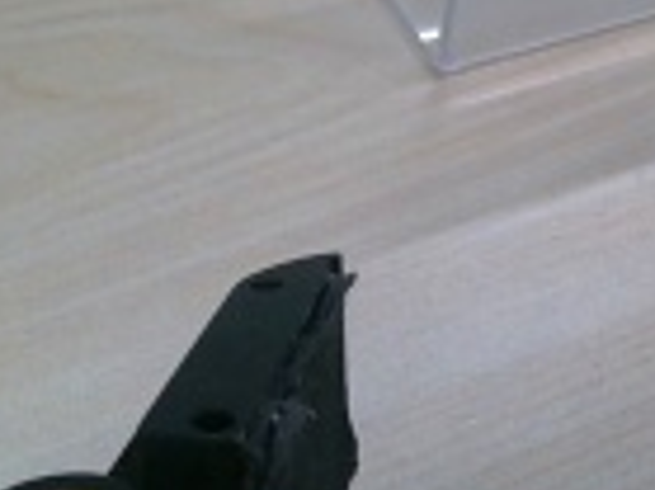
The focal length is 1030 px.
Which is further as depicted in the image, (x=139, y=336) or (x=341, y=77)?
(x=341, y=77)

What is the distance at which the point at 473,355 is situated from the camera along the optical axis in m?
0.160

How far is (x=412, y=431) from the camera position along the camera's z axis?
15.2 centimetres

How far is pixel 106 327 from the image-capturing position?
163 mm

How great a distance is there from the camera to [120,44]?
200 mm

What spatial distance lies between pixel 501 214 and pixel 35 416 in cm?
8.1

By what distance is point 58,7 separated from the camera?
205 millimetres

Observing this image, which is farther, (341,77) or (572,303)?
(341,77)

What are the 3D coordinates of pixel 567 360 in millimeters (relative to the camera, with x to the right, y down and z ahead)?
(38, 18, 159)

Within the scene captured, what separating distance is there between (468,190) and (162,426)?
0.114 m

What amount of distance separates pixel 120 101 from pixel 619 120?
0.300ft

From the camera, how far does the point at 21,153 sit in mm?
183

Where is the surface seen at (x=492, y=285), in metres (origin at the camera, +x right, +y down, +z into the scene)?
(0.028, 0.007, 0.168)

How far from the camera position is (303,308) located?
0.091 metres

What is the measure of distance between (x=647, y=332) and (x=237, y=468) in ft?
0.352

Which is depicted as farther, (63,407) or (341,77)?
(341,77)

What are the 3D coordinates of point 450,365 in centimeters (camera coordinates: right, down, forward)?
(1.9, 1.9, 15.9)

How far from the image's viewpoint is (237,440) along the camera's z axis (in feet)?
0.237

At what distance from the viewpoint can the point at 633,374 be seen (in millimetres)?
158

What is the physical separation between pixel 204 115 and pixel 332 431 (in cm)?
10.5

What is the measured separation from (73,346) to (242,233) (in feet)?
0.106
